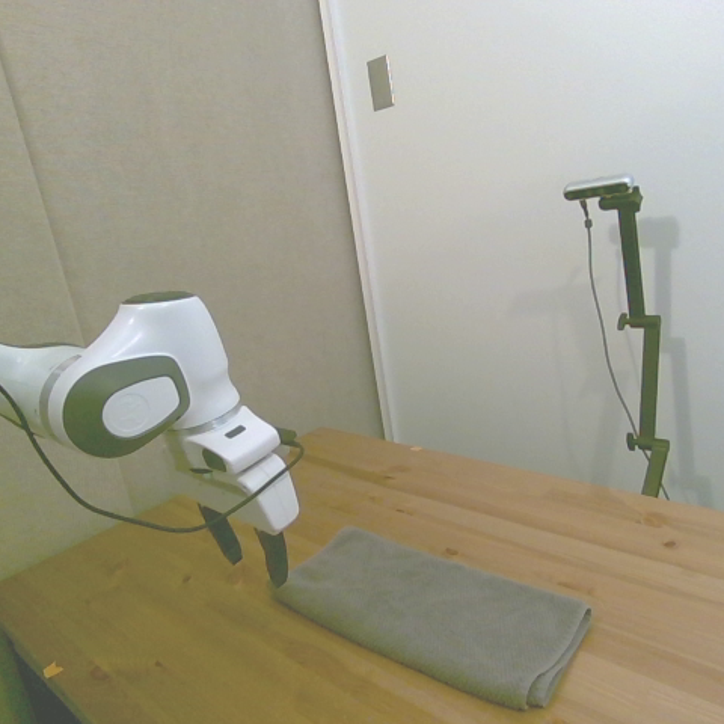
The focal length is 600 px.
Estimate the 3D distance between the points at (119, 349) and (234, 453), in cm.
14.3
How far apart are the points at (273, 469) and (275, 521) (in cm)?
5.2
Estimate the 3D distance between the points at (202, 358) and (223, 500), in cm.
16.9
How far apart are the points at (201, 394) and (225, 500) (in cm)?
13.2
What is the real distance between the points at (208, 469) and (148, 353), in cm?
15.1
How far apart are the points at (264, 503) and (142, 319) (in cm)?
21.3
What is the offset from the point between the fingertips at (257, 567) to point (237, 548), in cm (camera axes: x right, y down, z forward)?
-3.0, -1.6, 2.3
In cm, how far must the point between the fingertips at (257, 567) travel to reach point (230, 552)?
4.2
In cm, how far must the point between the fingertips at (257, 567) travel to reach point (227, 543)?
4.8
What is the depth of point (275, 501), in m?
0.608
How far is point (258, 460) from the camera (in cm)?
61.1
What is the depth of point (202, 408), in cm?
60.4
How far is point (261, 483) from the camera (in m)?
0.599
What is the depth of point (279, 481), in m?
0.614
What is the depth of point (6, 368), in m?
0.561
